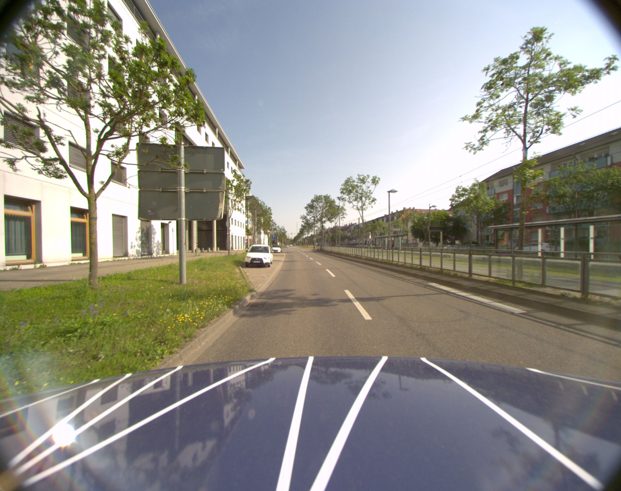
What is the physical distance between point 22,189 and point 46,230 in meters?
1.93

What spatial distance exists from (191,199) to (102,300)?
371 centimetres

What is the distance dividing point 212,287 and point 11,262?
9755 mm

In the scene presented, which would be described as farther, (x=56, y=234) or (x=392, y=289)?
(x=56, y=234)

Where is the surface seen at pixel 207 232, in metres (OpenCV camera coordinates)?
(-20.91, -3.05, 43.59)

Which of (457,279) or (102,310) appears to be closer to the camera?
(102,310)

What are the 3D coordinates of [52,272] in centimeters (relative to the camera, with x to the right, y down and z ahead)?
(-1161, 112, 976)

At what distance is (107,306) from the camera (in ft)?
15.8

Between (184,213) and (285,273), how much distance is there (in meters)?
6.54

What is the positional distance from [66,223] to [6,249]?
2.48 meters

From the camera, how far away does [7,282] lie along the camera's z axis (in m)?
7.45

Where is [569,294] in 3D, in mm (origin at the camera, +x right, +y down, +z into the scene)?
(5869, 1055, 4971)

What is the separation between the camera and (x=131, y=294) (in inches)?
235

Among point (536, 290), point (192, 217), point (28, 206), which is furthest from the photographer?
point (28, 206)

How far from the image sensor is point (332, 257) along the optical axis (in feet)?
80.6

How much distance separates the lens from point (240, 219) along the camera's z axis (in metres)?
50.5

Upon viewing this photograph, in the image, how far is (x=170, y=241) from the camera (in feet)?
70.0

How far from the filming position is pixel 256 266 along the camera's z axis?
14.1m

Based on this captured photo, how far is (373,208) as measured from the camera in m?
20.7

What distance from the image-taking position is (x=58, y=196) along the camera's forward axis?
435 inches

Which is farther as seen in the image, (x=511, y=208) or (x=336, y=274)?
(x=511, y=208)

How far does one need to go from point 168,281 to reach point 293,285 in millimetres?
4627

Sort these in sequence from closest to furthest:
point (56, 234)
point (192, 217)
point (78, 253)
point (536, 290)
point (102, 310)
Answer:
point (102, 310), point (536, 290), point (192, 217), point (56, 234), point (78, 253)
